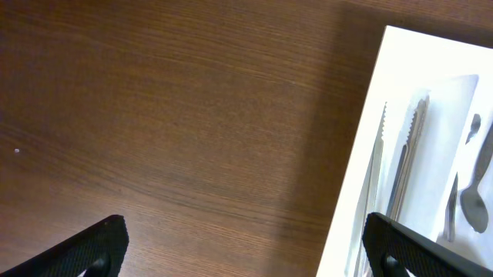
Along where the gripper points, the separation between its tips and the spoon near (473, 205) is 13.9 cm.
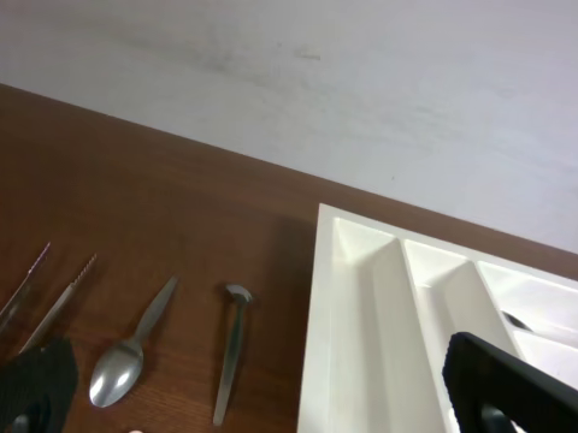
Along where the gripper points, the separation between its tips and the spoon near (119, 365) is 11.6 cm.
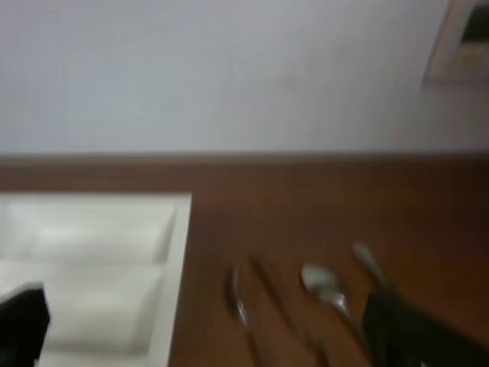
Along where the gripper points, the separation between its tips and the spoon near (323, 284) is 23.2 cm.
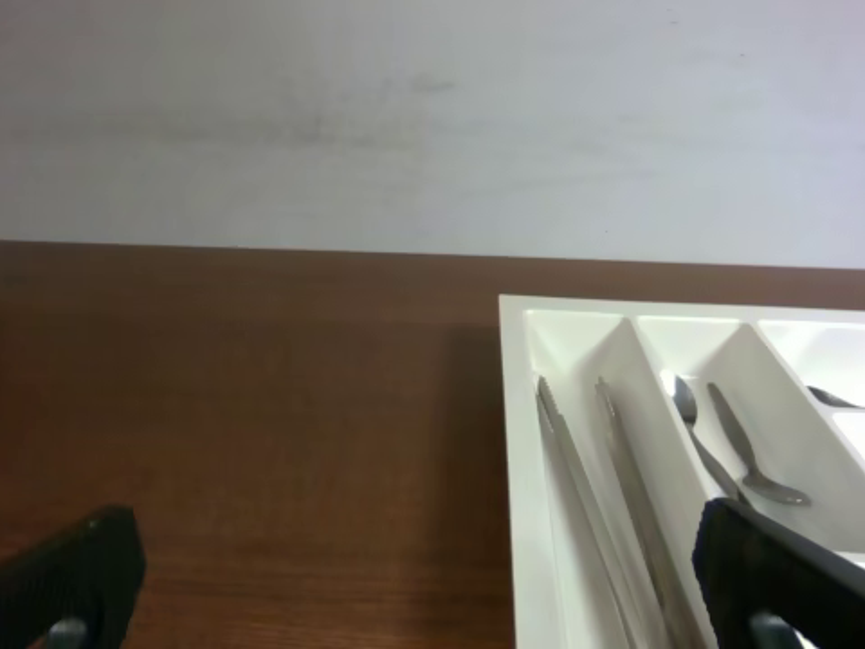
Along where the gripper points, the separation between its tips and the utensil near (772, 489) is 18.4 cm.
